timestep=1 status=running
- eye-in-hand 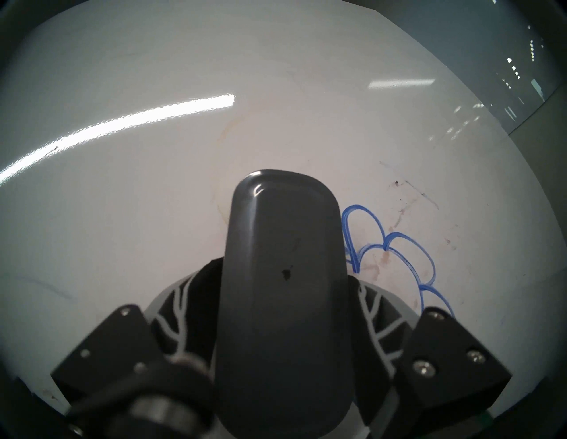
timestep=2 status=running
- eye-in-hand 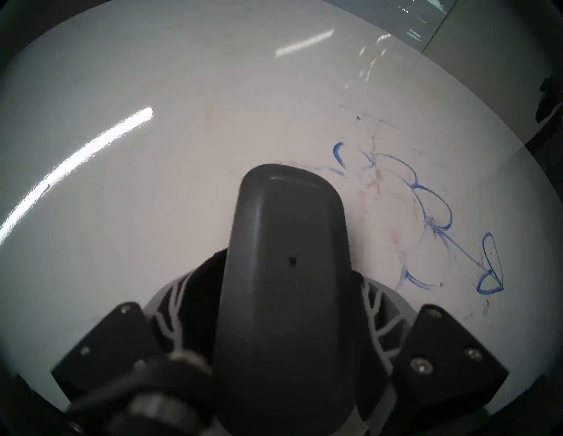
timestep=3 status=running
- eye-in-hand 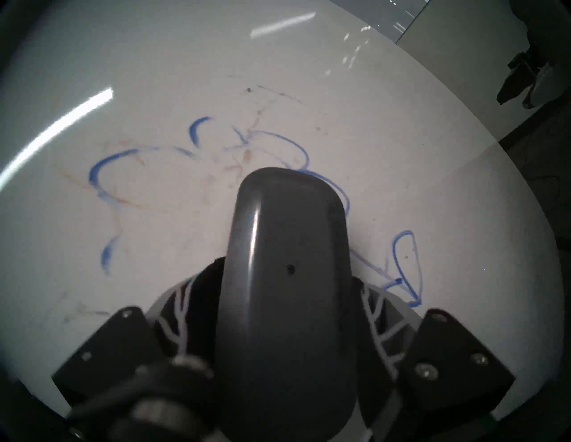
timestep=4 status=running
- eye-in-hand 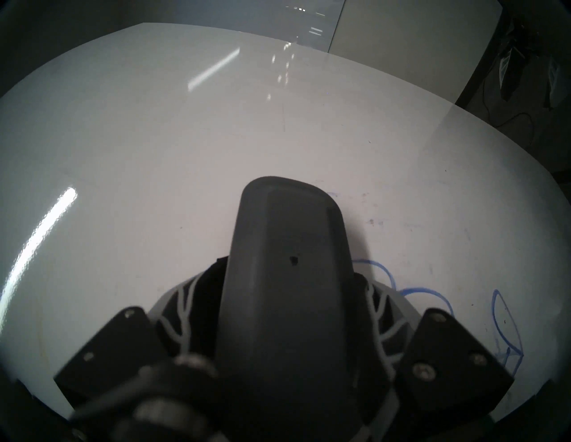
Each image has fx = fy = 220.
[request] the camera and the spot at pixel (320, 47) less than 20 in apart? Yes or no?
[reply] No.
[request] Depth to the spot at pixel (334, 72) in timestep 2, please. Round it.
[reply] Depth: 10 in.
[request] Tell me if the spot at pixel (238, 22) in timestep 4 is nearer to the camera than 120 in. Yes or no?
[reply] Yes.
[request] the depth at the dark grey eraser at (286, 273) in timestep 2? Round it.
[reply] That's 3 in.
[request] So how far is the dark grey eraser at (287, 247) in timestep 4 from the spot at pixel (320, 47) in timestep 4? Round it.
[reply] Roughly 75 in.
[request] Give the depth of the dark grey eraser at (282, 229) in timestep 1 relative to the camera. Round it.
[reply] The camera is 4 in from the dark grey eraser at (282, 229) in timestep 1.
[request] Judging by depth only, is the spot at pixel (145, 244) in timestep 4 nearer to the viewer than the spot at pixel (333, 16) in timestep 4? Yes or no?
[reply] Yes.
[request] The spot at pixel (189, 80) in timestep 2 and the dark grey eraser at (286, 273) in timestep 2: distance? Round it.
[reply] Somewhere around 7 in.
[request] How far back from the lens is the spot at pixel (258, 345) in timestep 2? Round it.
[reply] Estimated at 3 in.
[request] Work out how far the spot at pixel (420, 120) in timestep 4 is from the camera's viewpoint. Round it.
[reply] I'd estimate 13 in.
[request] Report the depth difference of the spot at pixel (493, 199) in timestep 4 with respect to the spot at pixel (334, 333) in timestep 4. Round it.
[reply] About 6 in.
